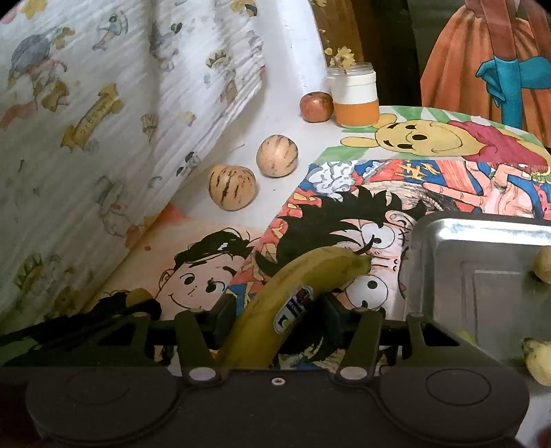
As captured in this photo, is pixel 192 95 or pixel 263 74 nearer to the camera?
pixel 192 95

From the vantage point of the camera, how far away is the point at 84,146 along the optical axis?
165 mm

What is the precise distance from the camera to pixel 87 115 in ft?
0.52

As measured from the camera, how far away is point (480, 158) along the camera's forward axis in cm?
22.6

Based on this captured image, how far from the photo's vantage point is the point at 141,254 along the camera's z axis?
0.25 meters

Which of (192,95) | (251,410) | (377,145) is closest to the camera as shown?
(251,410)

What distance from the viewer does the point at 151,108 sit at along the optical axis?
21.7cm

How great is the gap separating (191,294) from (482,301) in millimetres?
225

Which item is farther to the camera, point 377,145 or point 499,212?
point 377,145

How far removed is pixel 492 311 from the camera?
0.12 metres

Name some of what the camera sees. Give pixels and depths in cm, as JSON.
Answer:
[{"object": "yellow banana", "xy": [310, 272], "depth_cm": 15.3}, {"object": "reddish round fruit", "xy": [316, 107], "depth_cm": 42.2}, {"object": "printed curtain", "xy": [103, 121], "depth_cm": 17.3}, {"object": "metal tray", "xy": [482, 248], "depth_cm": 15.8}]

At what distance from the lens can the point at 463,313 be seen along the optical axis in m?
0.13

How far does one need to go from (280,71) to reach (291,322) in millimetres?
448

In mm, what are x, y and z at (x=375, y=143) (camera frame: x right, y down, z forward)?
(138, -135, 333)

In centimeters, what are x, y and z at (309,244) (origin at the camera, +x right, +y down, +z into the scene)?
(2.6, 0.6, 21.5)

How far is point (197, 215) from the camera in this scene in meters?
0.29

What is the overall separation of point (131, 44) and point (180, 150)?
0.14m

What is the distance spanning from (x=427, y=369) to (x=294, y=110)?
503 mm
